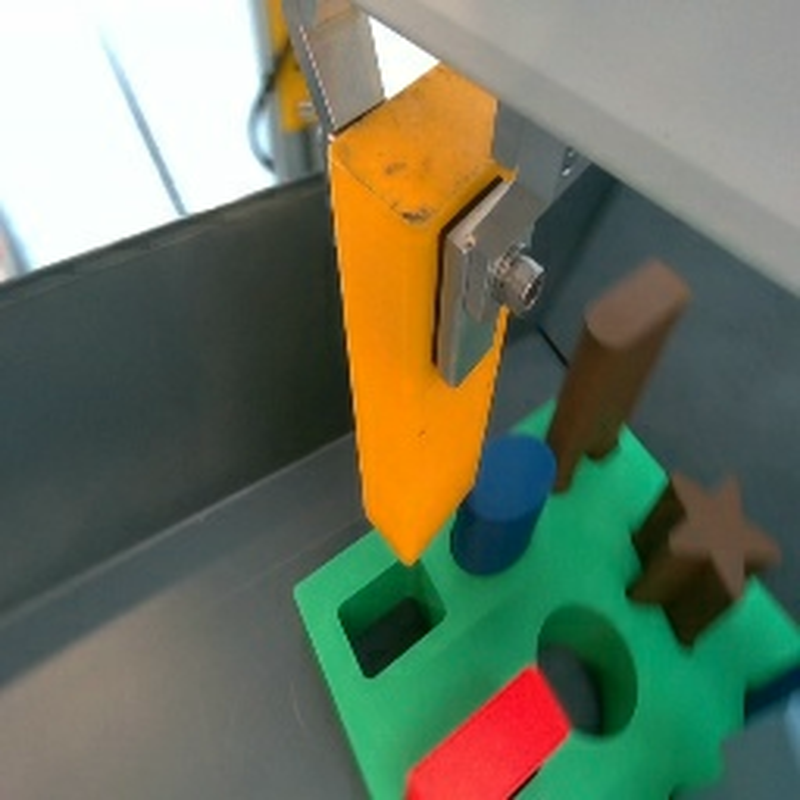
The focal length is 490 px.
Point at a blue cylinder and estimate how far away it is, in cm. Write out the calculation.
Pixel: (495, 523)
Edges: (473, 493), (536, 519)
Apparent span = √((536 − 473)² + (519 − 493)²) = 68 px
Actual span ≈ 3.4 cm
Distance = focal length × actual span ÷ apparent span = 490 × 3.4 ÷ 68 = 24.5 cm
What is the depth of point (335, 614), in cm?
26.4
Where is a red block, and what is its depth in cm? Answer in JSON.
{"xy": [510, 739], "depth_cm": 19.0}
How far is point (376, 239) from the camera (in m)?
0.13
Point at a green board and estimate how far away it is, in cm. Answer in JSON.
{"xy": [667, 707], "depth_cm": 24.5}
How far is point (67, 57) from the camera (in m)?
0.28
